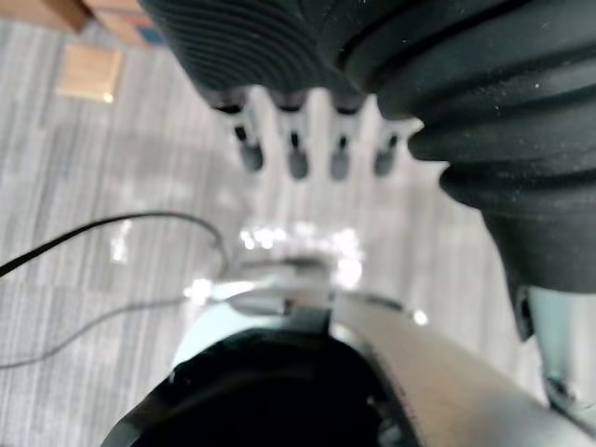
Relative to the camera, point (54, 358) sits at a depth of 53.2 cm.
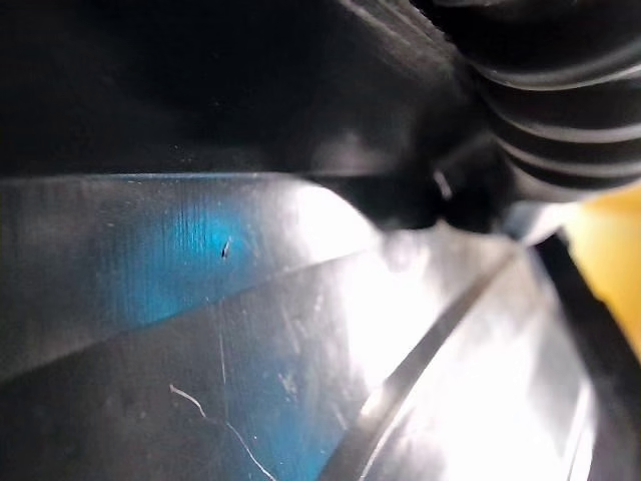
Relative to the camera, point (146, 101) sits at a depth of 5.8 cm.
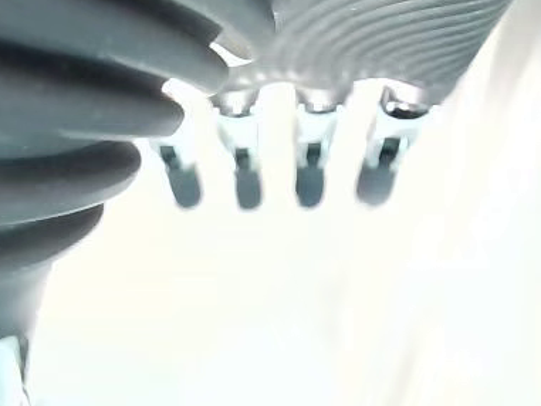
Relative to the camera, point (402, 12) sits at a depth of 9.7 cm.
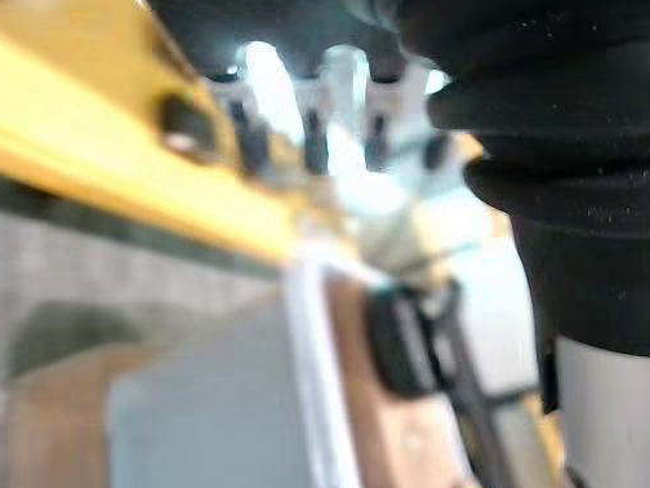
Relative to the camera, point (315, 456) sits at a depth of 30.3 cm.
